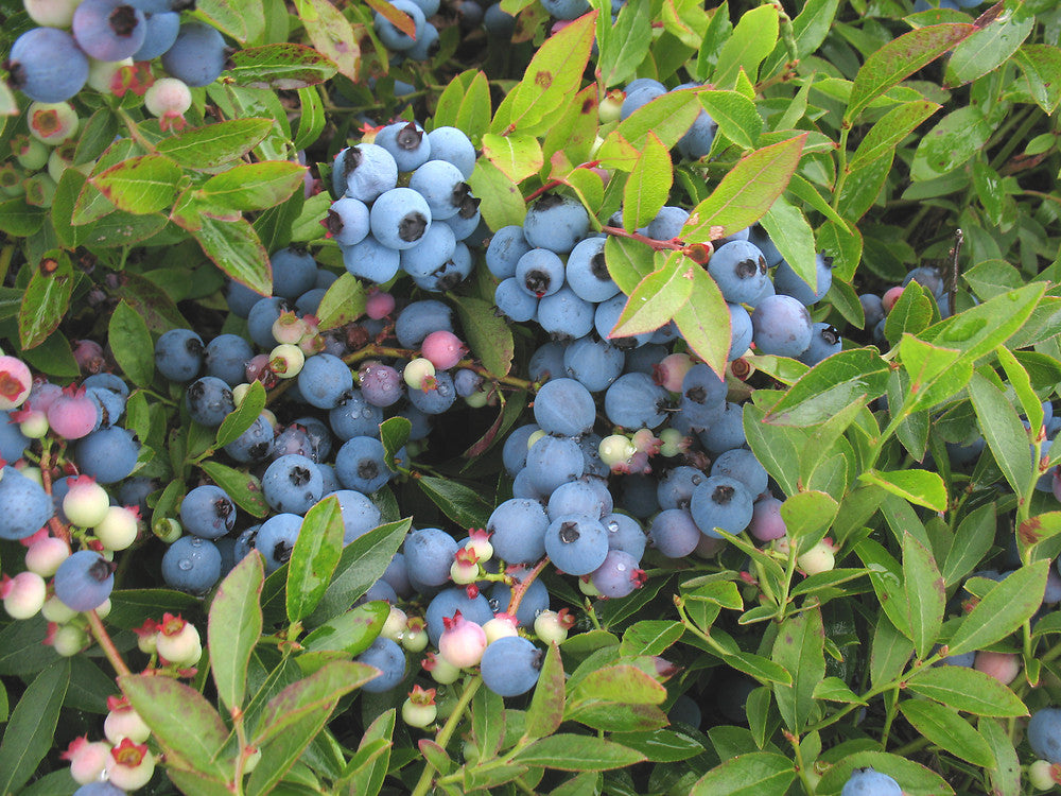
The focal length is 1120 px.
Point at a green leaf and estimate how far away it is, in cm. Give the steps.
Location: (235, 627)
Endpoints: (226, 704), (251, 551)
Size in pixels = √((251 − 226)² + (704 − 551)²) = 155 px
Real size ≈ 2.2 cm
Depth = focal length × real size / size in pixels = 1120 × 2.2 / 155 = 15.9 cm
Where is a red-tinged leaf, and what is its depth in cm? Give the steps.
Location: (551, 76)
Endpoints: (512, 131), (596, 12)
Size in pixels = √((596 − 512)² + (131 − 12)²) = 146 px
Real size ≈ 2.5 cm
Depth = focal length × real size / size in pixels = 1120 × 2.5 / 146 = 19.2 cm
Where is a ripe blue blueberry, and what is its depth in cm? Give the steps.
Location: (47, 65)
Endpoints: (11, 52), (87, 80)
Size in pixels = √((87 − 11)² + (80 − 52)²) = 81 px
Real size ≈ 1.1 cm
Depth = focal length × real size / size in pixels = 1120 × 1.1 / 81 = 15.2 cm
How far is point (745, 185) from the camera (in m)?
0.173
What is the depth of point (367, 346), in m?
0.214
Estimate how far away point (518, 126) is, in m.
0.201
